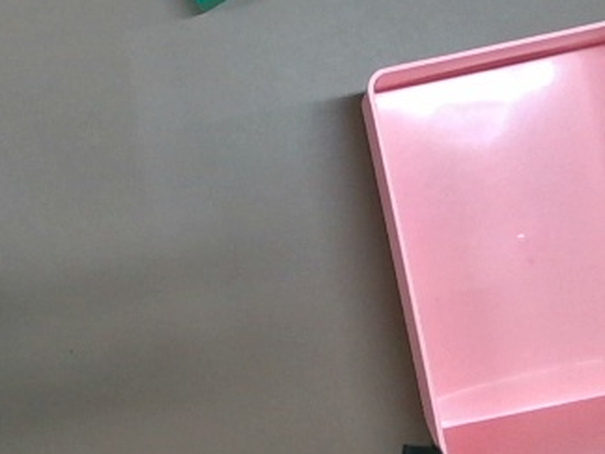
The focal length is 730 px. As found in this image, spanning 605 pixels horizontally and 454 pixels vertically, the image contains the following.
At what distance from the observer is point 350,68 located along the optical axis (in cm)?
61.5

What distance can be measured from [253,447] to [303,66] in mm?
336

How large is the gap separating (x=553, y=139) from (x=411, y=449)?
0.535 m

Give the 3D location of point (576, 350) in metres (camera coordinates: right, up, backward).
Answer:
(0.236, -0.106, -0.654)

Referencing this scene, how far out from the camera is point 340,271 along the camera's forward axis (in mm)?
634

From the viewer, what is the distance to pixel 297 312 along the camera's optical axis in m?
0.635

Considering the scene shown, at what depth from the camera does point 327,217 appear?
2.060 feet

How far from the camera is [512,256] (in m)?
0.642

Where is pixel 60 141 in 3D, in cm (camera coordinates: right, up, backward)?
(-20.8, 7.4, -60.4)

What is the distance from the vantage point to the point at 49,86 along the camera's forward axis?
0.599 m

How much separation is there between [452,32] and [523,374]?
30.2 cm

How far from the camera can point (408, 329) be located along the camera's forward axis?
64.2cm

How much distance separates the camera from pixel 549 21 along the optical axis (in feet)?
2.042

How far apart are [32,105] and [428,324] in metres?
0.391

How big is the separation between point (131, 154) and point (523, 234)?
0.344 metres

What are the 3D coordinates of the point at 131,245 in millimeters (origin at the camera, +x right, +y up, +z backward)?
(-149, -16, -619)

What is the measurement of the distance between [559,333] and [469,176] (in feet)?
0.519

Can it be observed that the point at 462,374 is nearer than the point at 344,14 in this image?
No

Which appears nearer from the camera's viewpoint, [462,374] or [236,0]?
[236,0]

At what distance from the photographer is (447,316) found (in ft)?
2.110
